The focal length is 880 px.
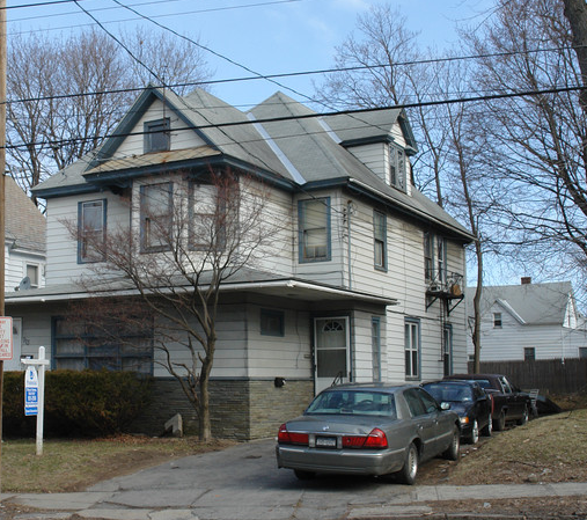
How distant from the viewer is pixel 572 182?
26446 mm

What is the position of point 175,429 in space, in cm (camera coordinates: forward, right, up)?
(2041, -274, -392)

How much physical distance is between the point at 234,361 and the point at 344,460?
7909 millimetres

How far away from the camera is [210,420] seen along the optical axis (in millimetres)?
19934

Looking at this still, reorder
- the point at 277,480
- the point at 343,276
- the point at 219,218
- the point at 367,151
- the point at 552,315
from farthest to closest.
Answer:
1. the point at 552,315
2. the point at 367,151
3. the point at 343,276
4. the point at 219,218
5. the point at 277,480

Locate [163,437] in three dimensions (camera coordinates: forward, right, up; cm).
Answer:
(2058, -304, -414)

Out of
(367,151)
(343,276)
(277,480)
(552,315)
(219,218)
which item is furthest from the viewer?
(552,315)

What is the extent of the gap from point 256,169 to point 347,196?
305 centimetres

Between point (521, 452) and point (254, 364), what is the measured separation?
7.57 m

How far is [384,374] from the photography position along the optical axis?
24.9 meters

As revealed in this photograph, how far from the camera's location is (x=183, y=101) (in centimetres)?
2278

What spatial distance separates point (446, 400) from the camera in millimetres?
19447

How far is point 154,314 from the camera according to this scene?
1986 centimetres

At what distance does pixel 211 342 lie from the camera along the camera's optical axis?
18747 millimetres

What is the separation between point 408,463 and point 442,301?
57.1ft

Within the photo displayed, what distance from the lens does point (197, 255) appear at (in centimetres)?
2056

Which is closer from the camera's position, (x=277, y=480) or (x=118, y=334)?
(x=277, y=480)

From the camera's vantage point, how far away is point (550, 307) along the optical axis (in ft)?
204

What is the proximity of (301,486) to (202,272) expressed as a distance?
269 inches

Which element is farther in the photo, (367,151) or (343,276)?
(367,151)

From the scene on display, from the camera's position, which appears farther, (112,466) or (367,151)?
(367,151)

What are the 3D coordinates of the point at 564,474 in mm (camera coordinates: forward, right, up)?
(13418, 4009, -3176)

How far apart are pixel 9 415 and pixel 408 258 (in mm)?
12840
